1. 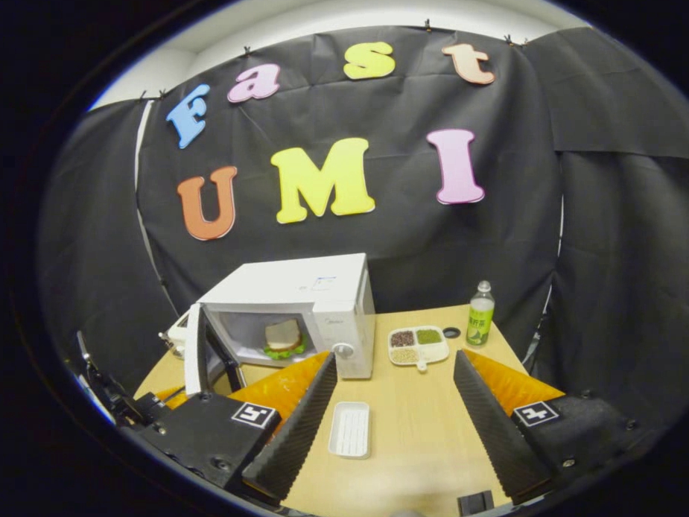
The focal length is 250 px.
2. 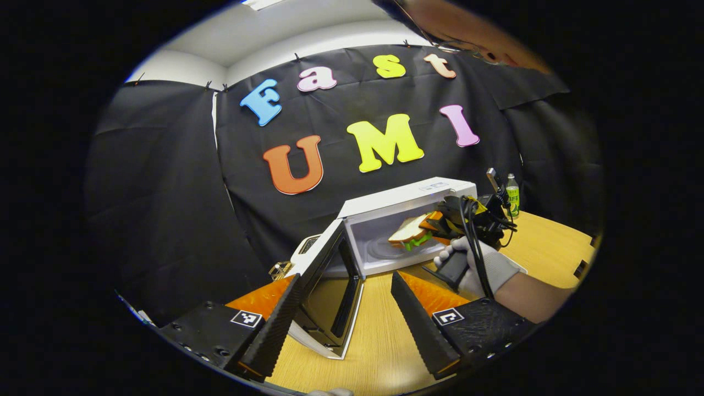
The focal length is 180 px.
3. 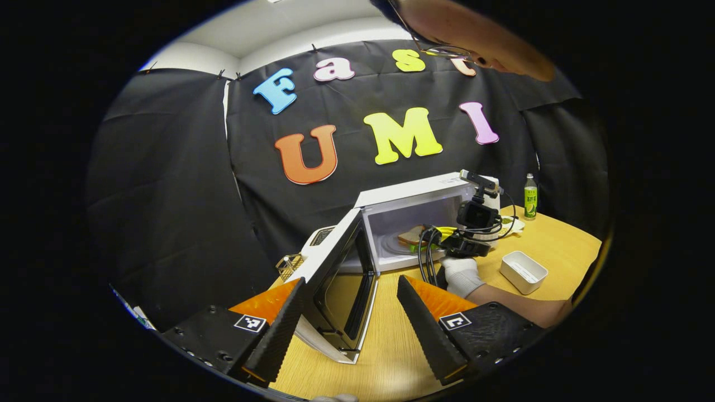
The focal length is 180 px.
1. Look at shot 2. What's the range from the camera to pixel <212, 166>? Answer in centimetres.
Around 73.3 cm.
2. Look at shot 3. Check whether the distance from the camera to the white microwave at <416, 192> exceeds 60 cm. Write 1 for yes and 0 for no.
0
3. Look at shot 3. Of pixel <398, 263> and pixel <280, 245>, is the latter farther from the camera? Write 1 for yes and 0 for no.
1
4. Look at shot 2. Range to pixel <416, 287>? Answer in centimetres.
Around 10.5 cm.
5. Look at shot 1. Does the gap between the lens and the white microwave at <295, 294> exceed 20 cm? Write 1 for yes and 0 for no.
1
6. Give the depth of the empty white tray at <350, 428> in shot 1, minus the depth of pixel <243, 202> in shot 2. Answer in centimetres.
-46.9 cm.
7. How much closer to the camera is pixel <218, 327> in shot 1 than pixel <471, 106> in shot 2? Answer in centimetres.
18.4 cm.
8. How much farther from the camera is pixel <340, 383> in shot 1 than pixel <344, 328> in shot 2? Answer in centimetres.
22.5 cm.
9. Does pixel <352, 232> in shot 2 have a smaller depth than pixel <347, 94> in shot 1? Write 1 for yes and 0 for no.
1
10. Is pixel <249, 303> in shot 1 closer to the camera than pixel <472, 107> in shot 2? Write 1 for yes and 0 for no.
1
